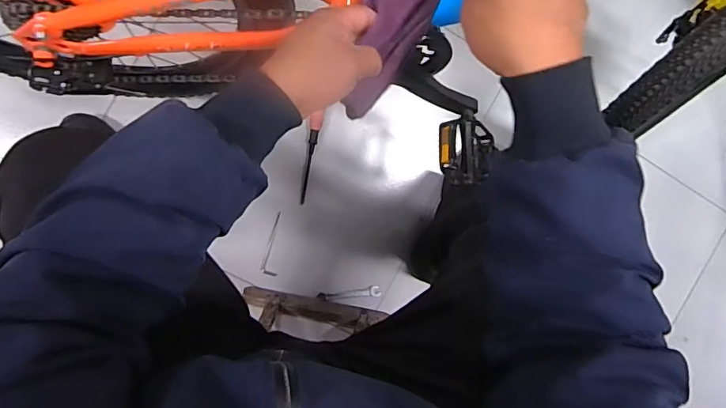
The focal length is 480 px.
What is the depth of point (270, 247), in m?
0.906
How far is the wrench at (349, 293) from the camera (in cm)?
95.2
